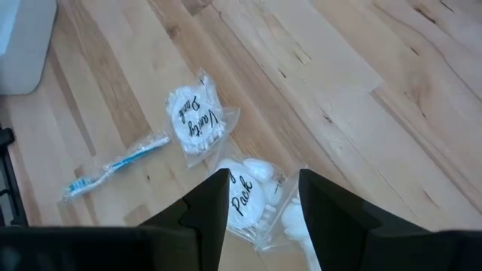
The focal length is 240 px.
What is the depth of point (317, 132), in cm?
27.4
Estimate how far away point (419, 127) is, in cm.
24.9
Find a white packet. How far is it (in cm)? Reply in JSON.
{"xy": [203, 121], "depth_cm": 27.9}
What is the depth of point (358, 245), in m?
0.060
